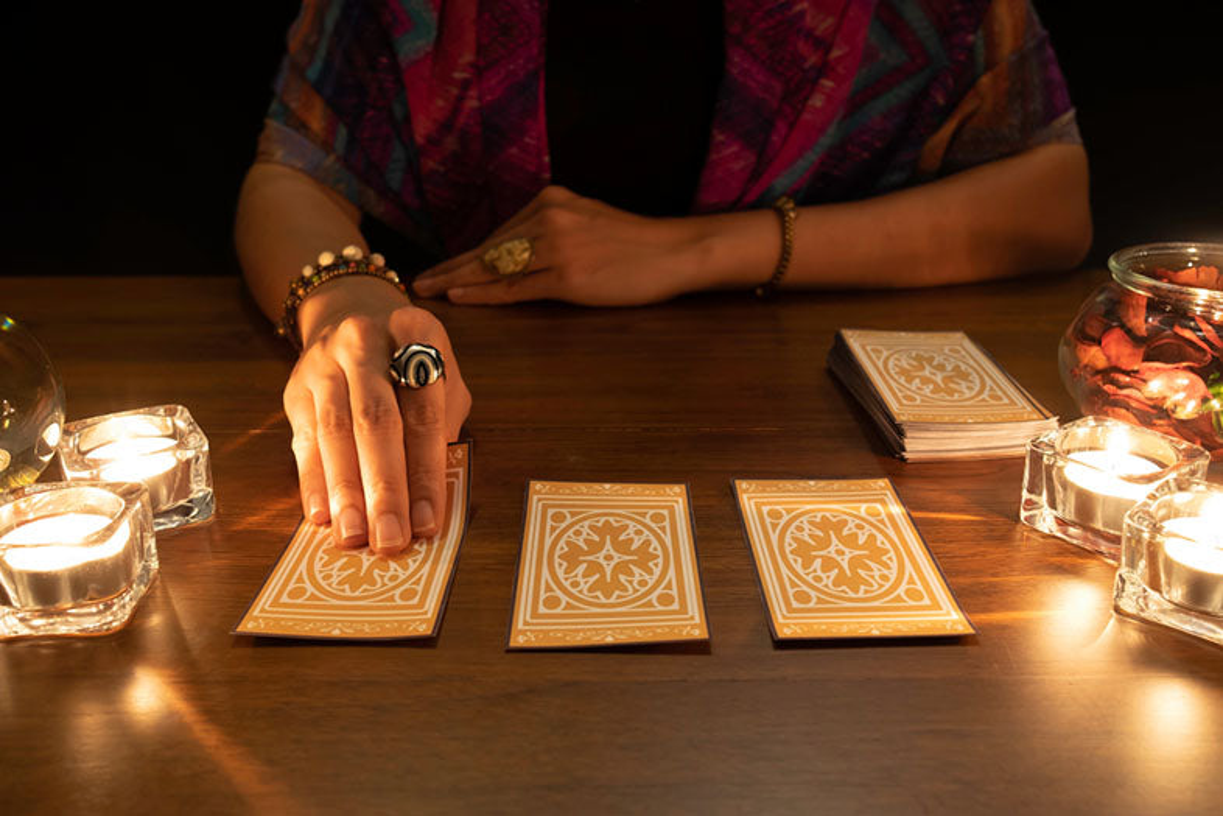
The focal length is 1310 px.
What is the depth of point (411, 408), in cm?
55.0
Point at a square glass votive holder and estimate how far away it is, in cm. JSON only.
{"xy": [1100, 478], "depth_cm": 51.4}
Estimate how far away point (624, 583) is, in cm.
49.1
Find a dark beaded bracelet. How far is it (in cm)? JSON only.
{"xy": [786, 243], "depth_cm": 78.5}
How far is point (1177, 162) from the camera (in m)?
1.110
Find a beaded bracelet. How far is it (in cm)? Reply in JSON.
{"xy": [327, 274], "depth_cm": 67.6}
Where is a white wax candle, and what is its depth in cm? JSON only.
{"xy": [1110, 472], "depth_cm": 51.2}
